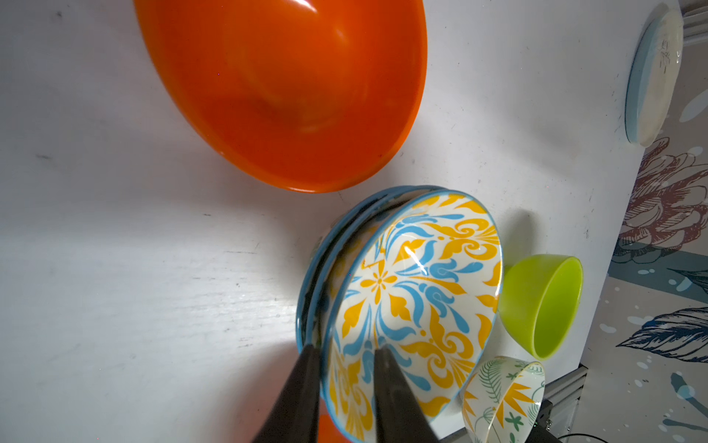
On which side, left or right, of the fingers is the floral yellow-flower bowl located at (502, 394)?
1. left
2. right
2. right

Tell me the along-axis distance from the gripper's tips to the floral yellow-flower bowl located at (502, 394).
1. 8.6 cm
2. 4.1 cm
1. 8.6 cm

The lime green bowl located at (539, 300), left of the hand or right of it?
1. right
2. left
1. right

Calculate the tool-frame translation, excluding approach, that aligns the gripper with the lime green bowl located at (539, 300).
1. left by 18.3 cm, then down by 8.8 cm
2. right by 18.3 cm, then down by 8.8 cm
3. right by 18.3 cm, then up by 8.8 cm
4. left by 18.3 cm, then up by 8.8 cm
2. right by 18.3 cm, then down by 8.8 cm

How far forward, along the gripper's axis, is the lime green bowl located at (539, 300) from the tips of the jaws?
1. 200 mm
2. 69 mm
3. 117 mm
3. 117 mm

